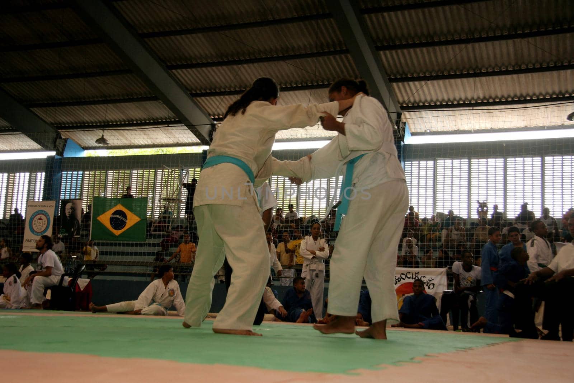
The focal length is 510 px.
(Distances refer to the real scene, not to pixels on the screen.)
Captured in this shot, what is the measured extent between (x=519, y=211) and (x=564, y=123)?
10.4ft

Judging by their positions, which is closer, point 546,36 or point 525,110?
point 546,36

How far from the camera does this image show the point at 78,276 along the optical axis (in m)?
8.17

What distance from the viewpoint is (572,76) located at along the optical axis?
10.9 m

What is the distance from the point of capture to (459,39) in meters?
10.5

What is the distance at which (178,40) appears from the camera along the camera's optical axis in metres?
11.7

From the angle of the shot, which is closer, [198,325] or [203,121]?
[198,325]

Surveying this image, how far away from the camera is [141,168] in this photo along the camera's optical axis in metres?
14.2

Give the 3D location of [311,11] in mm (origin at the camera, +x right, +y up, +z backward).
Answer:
(515, 3720, -10500)

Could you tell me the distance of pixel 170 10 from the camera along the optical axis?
10953 millimetres

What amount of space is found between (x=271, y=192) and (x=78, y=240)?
879 cm

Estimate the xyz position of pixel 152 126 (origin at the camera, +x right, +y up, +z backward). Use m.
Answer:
(-3.89, 1.87, -14.69)

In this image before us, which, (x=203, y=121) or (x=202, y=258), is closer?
(x=202, y=258)

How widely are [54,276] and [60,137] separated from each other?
8.00 metres

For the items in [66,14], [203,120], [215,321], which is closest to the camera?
[215,321]

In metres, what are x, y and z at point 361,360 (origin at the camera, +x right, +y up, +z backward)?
(0.20, -0.46, -1.37)

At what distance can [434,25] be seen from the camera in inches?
404

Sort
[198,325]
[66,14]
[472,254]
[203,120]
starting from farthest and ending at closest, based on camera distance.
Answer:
1. [203,120]
2. [66,14]
3. [472,254]
4. [198,325]

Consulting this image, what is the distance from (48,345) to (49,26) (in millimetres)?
12214

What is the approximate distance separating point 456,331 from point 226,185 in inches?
169

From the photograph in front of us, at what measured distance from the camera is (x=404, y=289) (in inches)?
320

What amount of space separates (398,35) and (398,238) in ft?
28.8

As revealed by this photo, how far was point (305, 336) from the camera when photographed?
8.55 ft
